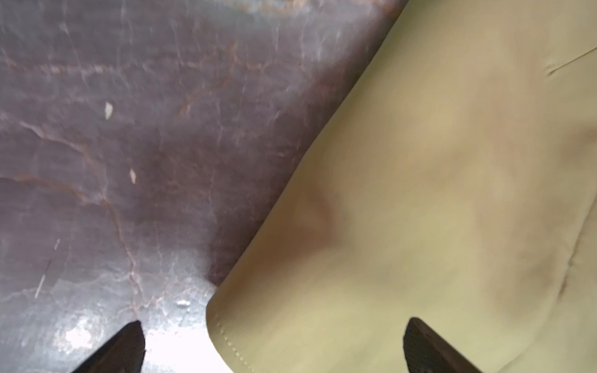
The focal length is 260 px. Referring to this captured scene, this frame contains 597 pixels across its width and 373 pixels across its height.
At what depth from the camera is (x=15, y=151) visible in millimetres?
98

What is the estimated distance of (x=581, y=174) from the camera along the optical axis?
195 millimetres

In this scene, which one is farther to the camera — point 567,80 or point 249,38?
point 567,80

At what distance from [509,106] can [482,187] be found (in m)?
0.050

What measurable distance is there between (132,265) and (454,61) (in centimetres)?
19.2

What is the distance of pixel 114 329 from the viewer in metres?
0.116

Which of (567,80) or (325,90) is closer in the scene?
(325,90)

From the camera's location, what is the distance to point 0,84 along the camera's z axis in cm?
9.5

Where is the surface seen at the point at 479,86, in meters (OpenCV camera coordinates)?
(0.100, -0.053, 0.158)

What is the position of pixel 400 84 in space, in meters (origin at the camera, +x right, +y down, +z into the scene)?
(0.051, -0.049, 0.141)

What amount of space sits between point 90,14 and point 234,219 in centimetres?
10.8

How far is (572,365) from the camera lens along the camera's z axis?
0.196 metres

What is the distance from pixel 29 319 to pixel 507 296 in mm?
246

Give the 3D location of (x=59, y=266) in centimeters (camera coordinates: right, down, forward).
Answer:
(-10.5, 3.3, 10.6)

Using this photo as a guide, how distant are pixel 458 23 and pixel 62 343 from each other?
246mm

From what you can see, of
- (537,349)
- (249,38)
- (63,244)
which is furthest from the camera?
(537,349)

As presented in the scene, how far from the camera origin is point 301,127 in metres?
0.148

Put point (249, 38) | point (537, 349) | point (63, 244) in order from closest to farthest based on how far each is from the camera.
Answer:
point (63, 244)
point (249, 38)
point (537, 349)

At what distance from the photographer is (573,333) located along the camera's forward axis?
0.193m

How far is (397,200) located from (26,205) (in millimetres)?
168

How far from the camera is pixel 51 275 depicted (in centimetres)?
10.5

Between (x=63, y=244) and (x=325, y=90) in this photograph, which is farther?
(x=325, y=90)

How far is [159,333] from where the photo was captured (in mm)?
123
